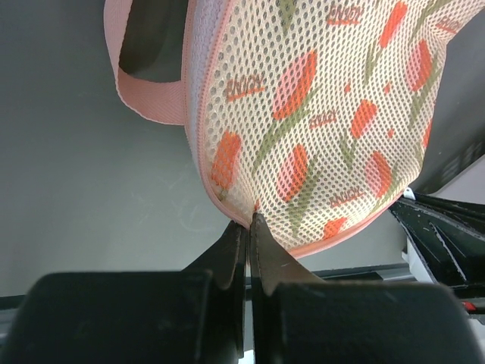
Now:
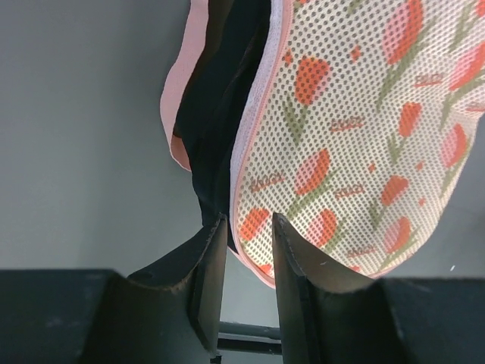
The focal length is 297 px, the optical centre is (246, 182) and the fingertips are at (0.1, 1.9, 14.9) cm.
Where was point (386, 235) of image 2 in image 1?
[366, 174]
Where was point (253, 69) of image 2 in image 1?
out of view
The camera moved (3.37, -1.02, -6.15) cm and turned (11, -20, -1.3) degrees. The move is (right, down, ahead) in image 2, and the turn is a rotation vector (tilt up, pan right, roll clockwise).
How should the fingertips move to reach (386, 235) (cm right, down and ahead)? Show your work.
Same point in image 1: (366, 174)
Lens distortion: small
Corrected for the turn = (366, 174) rotated by (-11, 20, 1.3) degrees = (517, 242)
Parallax in x = 517 - 386 = 131 px
Pixels from centre = 517 - 246 = 271 px
Depth = (focal length × move right - pixels from centre × move ahead) / parallax = (297 × 3.37 - 271 × (-6.15)) / 131 = (1000.89 - (-1666.65)) / 131 = 2667.54 / 131 = 20.4 cm
Right of the camera = (x - centre x) × depth / focal length = (386 - 246) × 20.4 / 297 = 9.6 cm
Down from the camera = (y - centre y) × depth / focal length = (235 - 182) × 20.4 / 297 = 3.6 cm
Offset = (right, down, depth) - fingertips = (9.6, 3.6, 20.4) - (0.1, 1.9, 14.9) = (9.5, 1.7, 5.5) cm
Would the fingertips close on that exact spot? no
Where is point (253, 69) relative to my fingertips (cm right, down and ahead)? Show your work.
Same point in image 1: out of view, so can't triangulate
Estimated depth ≈ 14.1 cm
Right of the camera = (x - centre x) × depth / focal length = (253 - 246) × 14.1 / 297 = 0.3 cm
Down from the camera = (y - centre y) × depth / focal length = (69 - 182) × 14.1 / 297 = -5.4 cm
Offset = (right, down, depth) - fingertips = (0.3, -5.4, 14.1) - (0.1, 1.9, 14.9) = (0.2, -7.3, -0.8) cm
Would the fingertips close on that exact spot? no
